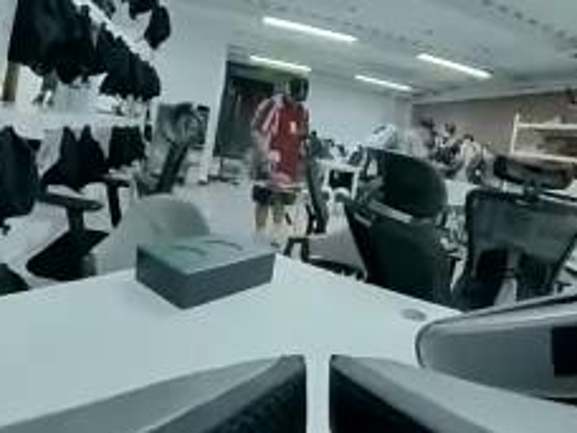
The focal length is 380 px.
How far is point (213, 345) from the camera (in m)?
0.532
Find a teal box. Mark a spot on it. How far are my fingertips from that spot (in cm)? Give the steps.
Where the fingertips would meet: pixel (346, 342), depth ≈ 11.0 cm
Teal box: pixel (206, 267), depth ≈ 65.5 cm
Ahead = object depth − fingertip depth = 65.5 − 11.0 = 54.5 cm
Right of the fingertips ≈ -21.2 cm
Down from the fingertips ≈ 12.7 cm
Straight-line distance = √(ahead² + right² + down²) = √(54.5² + (-21.2)² + 12.7²) = 59.8 cm
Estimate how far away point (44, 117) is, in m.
1.070
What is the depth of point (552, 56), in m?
4.407
